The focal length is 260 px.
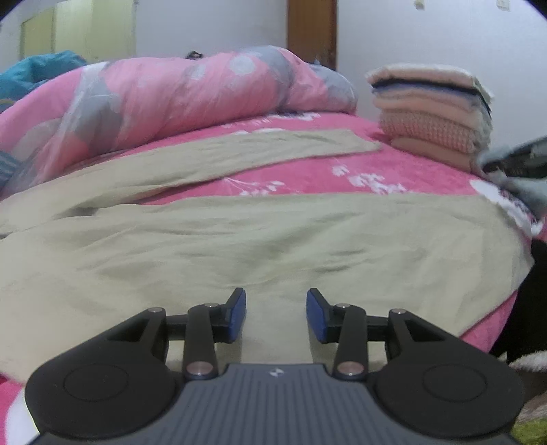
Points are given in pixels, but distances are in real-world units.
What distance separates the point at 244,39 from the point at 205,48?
445mm

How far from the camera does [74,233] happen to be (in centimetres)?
23.2

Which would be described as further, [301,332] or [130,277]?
[130,277]

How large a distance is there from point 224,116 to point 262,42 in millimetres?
2330

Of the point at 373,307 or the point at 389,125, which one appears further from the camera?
the point at 389,125

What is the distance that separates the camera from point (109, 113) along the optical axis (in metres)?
0.469

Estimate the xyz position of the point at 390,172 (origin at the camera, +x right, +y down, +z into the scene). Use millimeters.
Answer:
(206, -108, 417)

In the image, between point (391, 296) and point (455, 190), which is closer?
point (391, 296)

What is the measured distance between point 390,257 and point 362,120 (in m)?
0.865

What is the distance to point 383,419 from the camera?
1.63 inches

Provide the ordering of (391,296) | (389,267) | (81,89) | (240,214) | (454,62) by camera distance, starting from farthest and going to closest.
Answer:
(454,62), (81,89), (240,214), (389,267), (391,296)

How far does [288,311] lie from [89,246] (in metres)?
0.222

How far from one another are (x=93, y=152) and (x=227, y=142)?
1.191 feet

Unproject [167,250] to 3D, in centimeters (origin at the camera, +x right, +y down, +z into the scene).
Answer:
(-9.8, 1.6, 21.7)

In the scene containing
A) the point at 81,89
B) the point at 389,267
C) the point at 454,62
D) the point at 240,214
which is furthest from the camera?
the point at 454,62

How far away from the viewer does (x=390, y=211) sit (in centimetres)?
27.6

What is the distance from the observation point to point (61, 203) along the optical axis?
30.1cm

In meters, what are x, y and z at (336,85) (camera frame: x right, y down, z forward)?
(0.265, -0.635, 0.948)

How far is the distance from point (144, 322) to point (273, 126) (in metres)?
0.696

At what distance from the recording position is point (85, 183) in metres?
0.360

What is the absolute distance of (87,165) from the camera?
0.499 m

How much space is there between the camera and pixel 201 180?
37.4 centimetres

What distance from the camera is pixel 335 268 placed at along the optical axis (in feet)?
0.667
